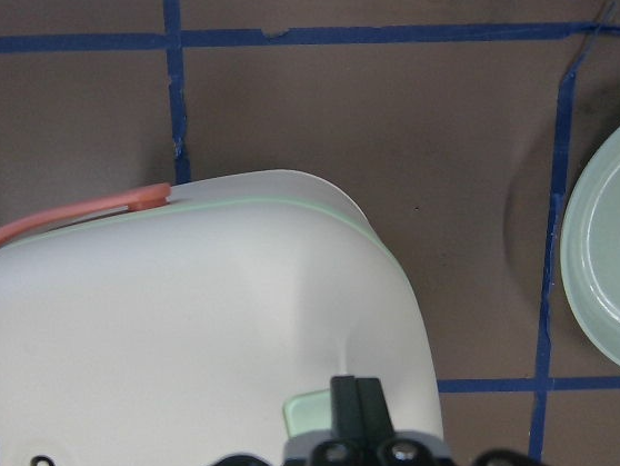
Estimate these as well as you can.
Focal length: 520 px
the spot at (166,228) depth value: 17cm
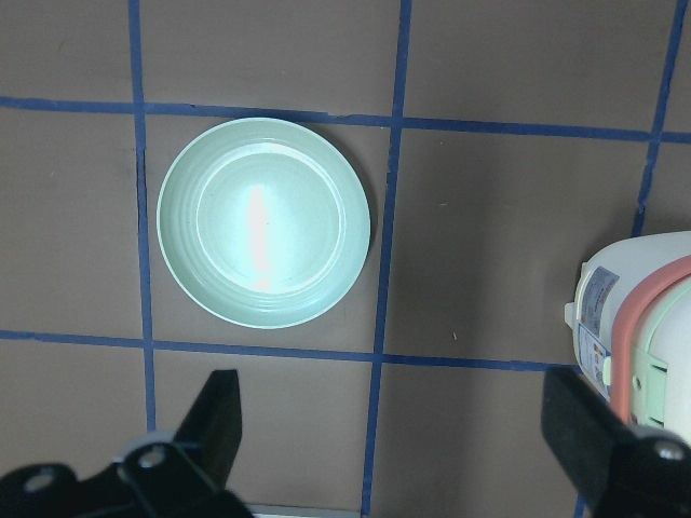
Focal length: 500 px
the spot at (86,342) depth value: 52cm
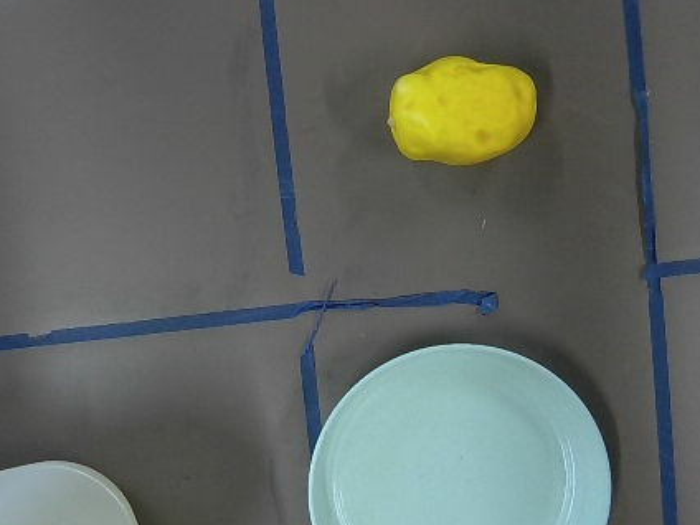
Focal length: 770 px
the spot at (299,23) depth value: 51cm
